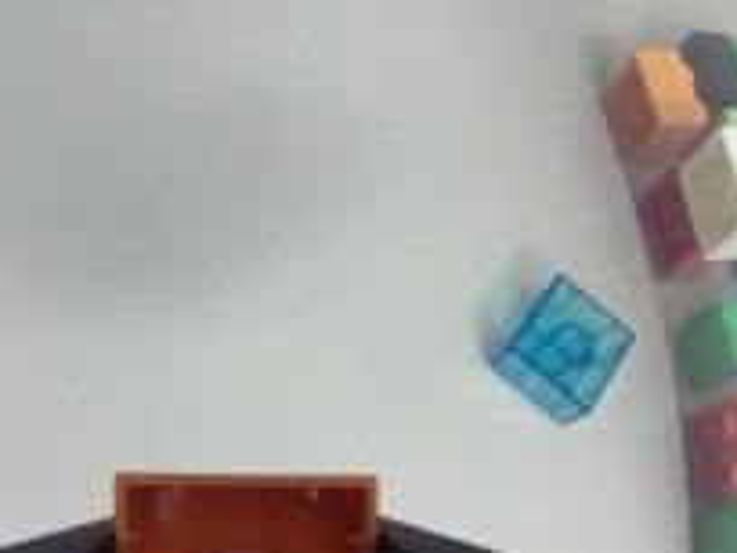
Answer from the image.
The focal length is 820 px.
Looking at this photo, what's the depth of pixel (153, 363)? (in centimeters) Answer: around 23.7cm
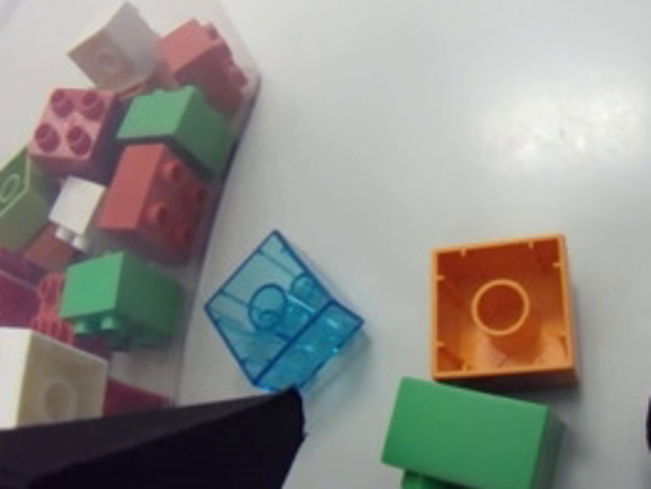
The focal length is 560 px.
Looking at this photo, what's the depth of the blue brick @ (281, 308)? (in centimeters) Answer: around 14.8cm
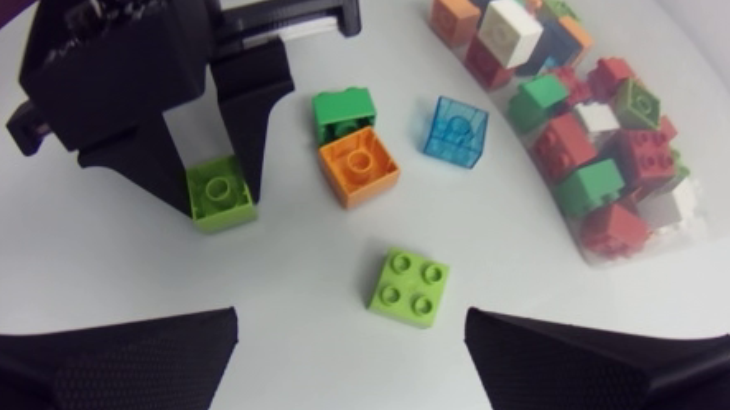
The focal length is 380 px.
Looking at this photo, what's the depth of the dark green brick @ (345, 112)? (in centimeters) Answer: around 19.3cm
